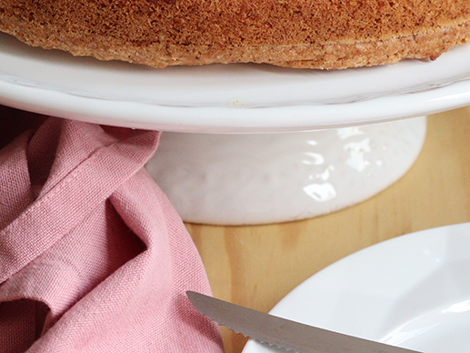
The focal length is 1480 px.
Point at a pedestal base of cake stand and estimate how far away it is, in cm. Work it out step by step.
Location: (283, 171)
Endpoints: (157, 182), (419, 152)
Size in pixels = sqrt((419 - 157)**2 + (182 - 152)**2) = 264 px
Actual size ~ 8.5 cm
Distance = focal length * actual size / size in pixels = 1480 * 8.5 / 264 = 47.7 cm
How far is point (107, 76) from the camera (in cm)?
44.1
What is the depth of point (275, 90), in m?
0.435
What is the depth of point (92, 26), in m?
0.442
